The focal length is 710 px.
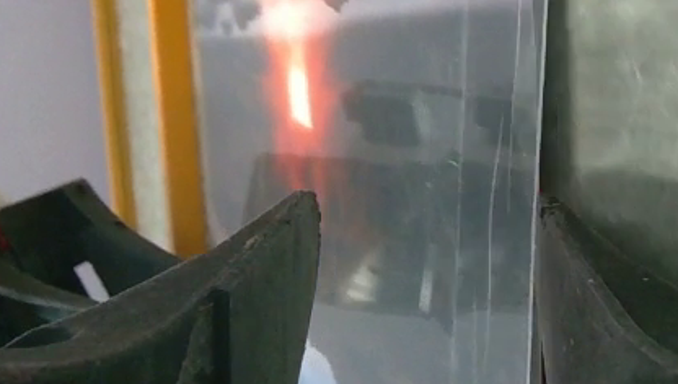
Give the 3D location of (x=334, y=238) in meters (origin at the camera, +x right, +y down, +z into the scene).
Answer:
(0.000, 0.017, 0.269)

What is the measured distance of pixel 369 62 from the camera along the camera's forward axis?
0.22 meters

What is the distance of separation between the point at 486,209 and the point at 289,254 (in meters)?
0.07

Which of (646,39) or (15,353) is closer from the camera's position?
(15,353)

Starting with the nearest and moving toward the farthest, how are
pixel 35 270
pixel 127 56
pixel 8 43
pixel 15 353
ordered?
1. pixel 15 353
2. pixel 35 270
3. pixel 127 56
4. pixel 8 43

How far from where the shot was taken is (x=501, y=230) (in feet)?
0.56

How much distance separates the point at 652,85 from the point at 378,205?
0.12m

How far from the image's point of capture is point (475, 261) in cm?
18.3

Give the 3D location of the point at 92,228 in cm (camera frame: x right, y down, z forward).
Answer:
(-14.0, 2.0, 44.0)

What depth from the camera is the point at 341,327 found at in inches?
10.88

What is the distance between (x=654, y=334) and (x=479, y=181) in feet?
0.34

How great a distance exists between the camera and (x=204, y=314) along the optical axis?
3.51 inches

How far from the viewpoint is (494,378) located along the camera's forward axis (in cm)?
18.2

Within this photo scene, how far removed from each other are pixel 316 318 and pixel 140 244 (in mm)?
177

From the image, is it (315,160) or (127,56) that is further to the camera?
(127,56)

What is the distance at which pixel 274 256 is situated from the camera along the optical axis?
0.371 feet

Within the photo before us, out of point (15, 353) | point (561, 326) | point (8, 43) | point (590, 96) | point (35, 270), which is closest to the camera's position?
point (15, 353)

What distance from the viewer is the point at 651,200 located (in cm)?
12.7

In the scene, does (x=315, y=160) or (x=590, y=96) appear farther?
(x=315, y=160)

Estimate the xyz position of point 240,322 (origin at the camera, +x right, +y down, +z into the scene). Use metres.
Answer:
(-0.012, 0.017, 0.096)

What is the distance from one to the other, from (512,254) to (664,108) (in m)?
0.06

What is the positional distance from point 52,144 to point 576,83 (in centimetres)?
78.9

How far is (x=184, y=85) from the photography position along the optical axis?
45.8 cm
